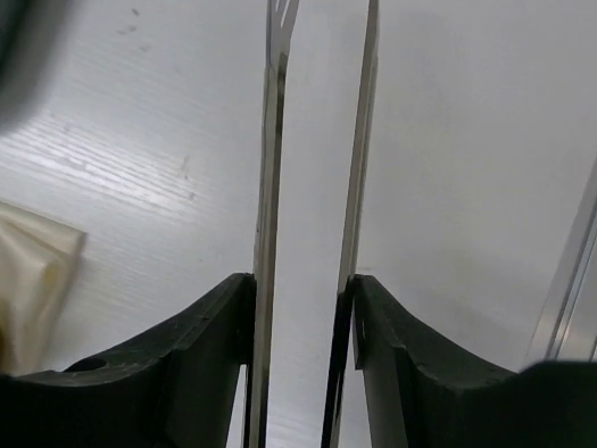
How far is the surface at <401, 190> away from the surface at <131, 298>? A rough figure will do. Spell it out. seventeen centimetres
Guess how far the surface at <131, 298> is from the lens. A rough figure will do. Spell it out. twenty-six centimetres
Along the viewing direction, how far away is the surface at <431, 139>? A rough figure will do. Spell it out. twenty-seven centimetres
